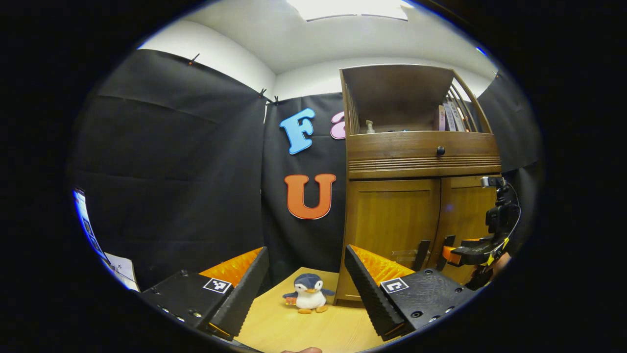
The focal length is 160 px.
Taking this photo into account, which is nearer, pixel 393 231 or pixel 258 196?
pixel 393 231

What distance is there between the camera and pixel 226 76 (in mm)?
698

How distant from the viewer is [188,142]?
548 mm

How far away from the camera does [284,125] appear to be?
1.041m

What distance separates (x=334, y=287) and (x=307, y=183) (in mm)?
676

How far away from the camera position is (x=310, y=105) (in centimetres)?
105.4

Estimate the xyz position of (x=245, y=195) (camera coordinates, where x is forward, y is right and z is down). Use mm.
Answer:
(805, -364, 127)

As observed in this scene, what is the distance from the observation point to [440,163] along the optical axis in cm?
32.9

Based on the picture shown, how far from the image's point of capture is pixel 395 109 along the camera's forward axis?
774 mm

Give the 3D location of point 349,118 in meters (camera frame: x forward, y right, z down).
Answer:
(0.529, 0.139, -0.234)

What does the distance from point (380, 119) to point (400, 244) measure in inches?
31.74

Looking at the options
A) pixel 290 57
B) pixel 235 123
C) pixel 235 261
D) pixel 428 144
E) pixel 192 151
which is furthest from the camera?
pixel 290 57

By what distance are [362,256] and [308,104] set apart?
1165mm

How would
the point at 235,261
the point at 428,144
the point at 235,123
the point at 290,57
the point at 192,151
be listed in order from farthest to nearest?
the point at 290,57 > the point at 235,123 > the point at 192,151 > the point at 428,144 > the point at 235,261

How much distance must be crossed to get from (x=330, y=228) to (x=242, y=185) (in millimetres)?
571

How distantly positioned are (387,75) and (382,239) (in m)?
0.799

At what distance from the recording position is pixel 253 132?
922mm

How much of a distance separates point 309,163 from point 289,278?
29.83 inches

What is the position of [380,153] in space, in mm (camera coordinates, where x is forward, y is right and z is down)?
(409, 194, -68)

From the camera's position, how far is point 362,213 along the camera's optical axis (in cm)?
39.9

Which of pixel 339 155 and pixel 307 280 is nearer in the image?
pixel 307 280

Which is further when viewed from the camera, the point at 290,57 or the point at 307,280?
the point at 290,57

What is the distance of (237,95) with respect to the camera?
31.83 inches
